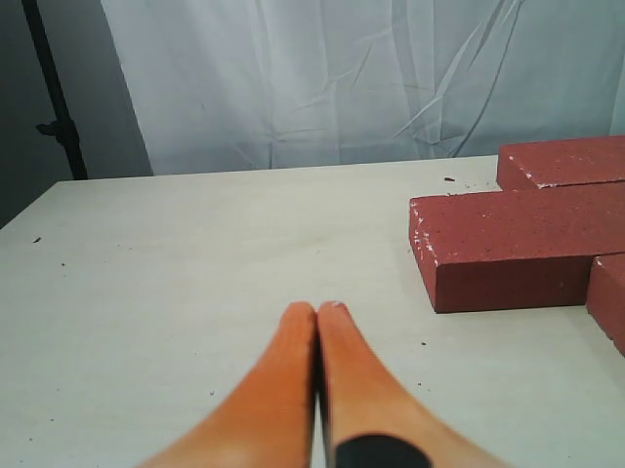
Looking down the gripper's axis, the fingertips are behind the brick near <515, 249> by 25 centimetres.
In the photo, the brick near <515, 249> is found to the right of the gripper.
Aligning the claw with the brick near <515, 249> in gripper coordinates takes 16 centimetres right and 9 centimetres down.
